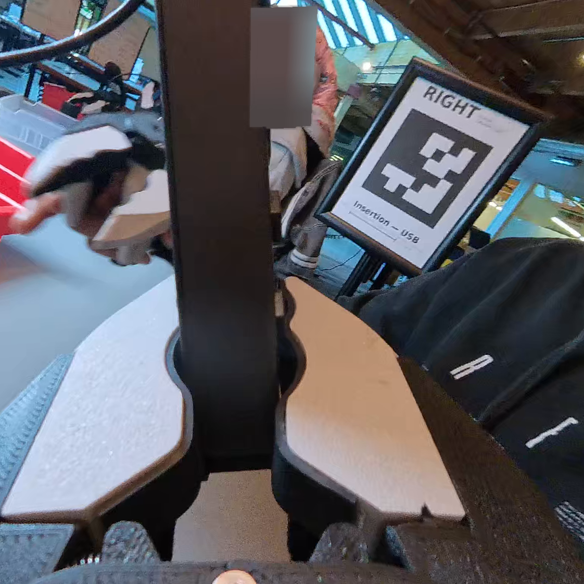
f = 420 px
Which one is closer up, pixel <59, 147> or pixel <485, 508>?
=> pixel <485, 508>
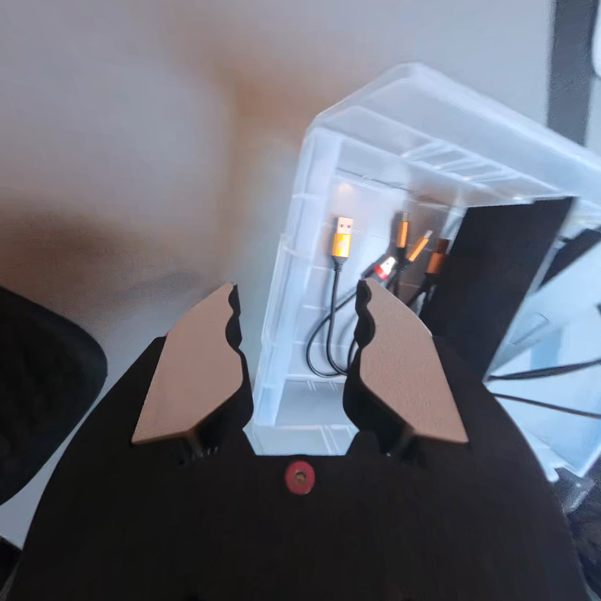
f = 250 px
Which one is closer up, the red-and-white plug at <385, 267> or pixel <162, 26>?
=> pixel <162, 26>
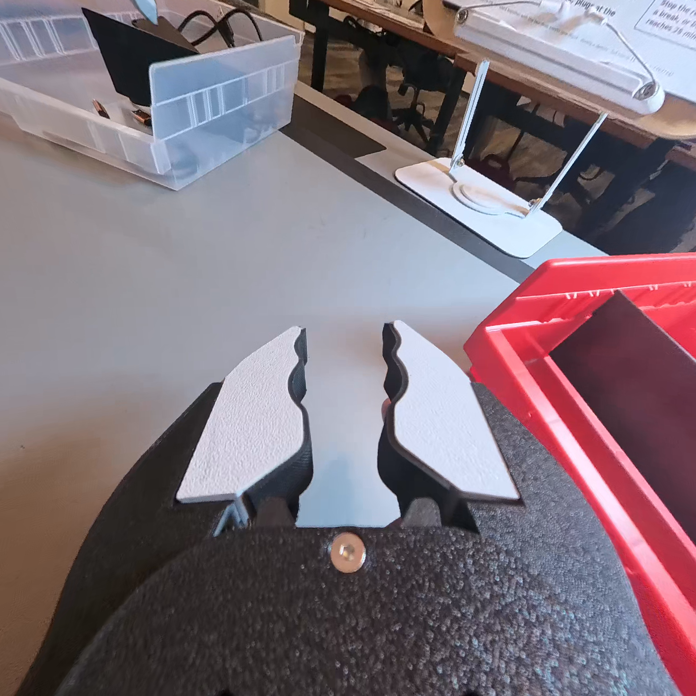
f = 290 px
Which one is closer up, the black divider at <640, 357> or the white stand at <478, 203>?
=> the black divider
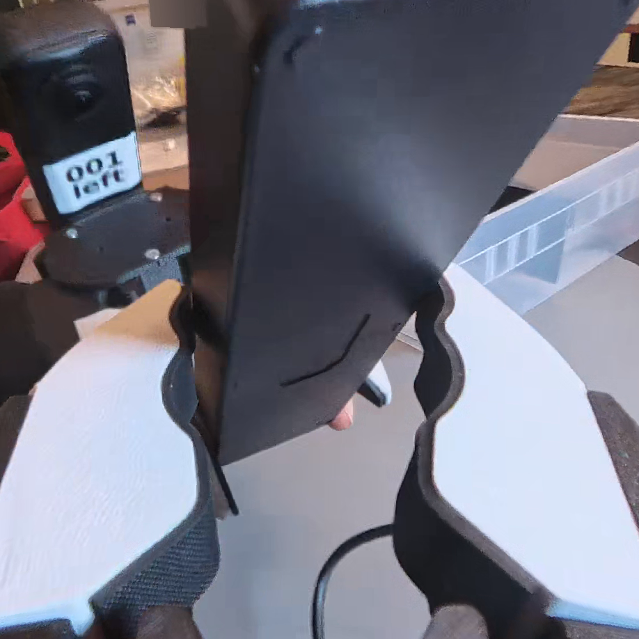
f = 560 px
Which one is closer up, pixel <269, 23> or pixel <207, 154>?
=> pixel <269, 23>
